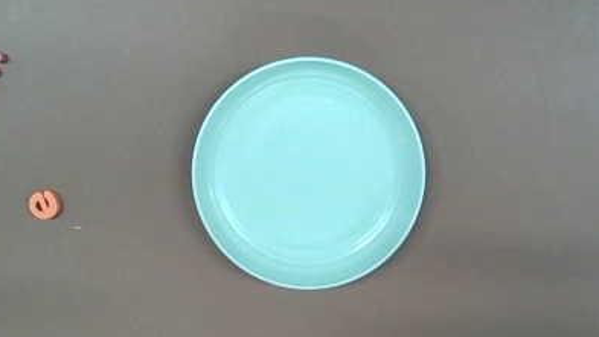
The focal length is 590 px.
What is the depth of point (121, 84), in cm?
50.8
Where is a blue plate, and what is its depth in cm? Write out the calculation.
Position in the image: (308, 159)
Edges: (192, 173), (424, 173)
Span in the image = 424 - 192 = 232 px
True span ≈ 19.7 cm
Distance = focal length * true span / span in the image = 590 * 19.7 / 232 = 50.1 cm
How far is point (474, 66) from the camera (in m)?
0.51
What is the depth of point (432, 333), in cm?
55.9
